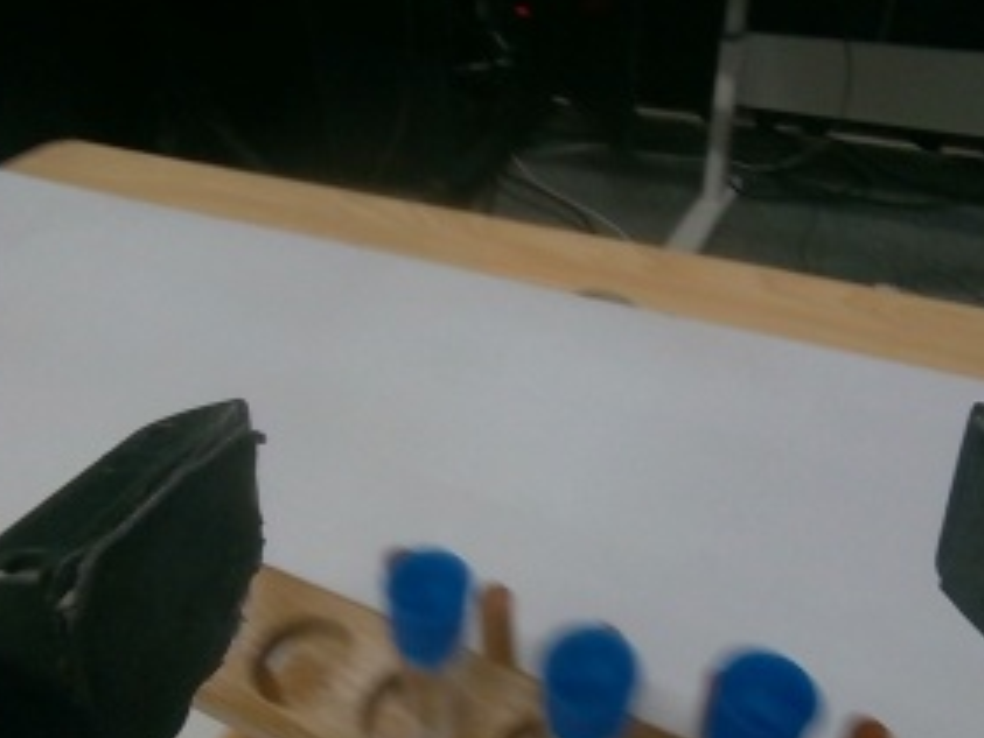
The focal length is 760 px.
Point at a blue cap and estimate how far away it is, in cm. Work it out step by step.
Position in the image: (590, 659)
Edges: (544, 690), (632, 690)
Span in pixels = 632 − 544 = 88 px
Real span ≈ 1.4 cm
Depth = focal length × real span ÷ span in pixels = 760 × 1.4 ÷ 88 = 12.1 cm
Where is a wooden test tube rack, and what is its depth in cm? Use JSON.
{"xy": [302, 683], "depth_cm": 16.7}
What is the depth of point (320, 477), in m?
0.330
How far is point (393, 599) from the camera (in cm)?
13.4
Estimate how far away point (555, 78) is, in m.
2.121
